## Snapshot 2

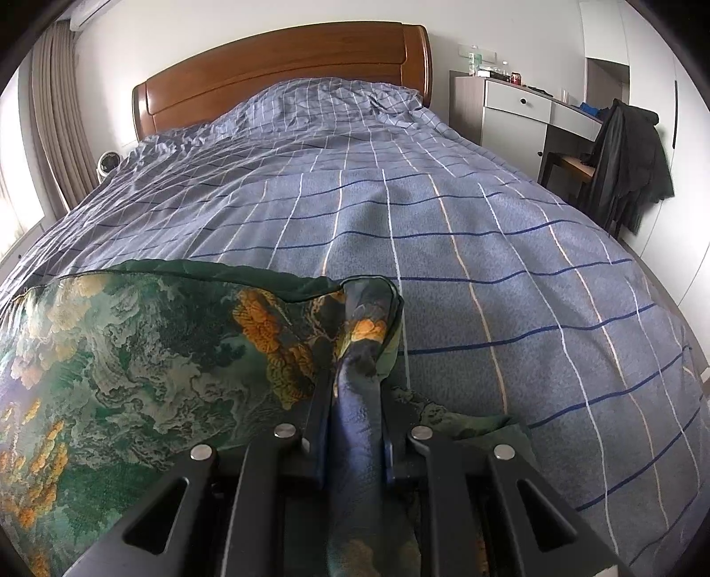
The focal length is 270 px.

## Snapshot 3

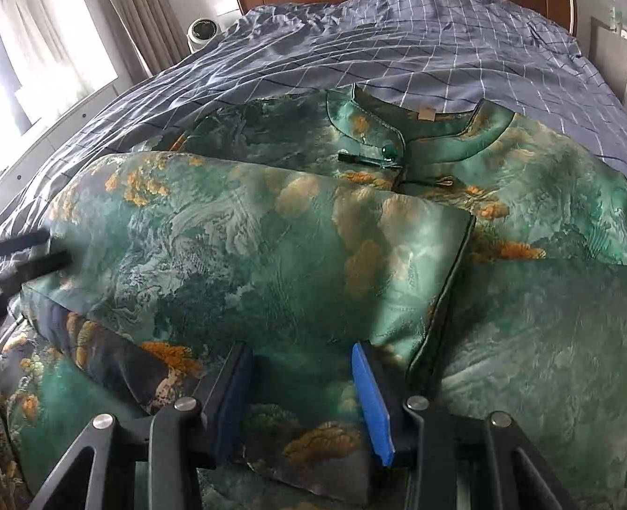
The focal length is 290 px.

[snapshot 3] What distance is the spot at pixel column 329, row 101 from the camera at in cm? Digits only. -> 22.3
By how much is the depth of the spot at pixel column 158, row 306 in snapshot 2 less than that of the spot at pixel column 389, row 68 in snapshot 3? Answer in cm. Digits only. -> 24.2
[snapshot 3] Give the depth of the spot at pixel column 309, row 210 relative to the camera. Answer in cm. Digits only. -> 12.9
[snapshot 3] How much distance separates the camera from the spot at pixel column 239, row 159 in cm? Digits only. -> 19.6
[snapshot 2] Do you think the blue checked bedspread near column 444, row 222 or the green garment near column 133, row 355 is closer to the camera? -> green garment
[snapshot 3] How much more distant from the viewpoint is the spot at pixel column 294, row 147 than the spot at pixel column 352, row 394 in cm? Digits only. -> 10.1
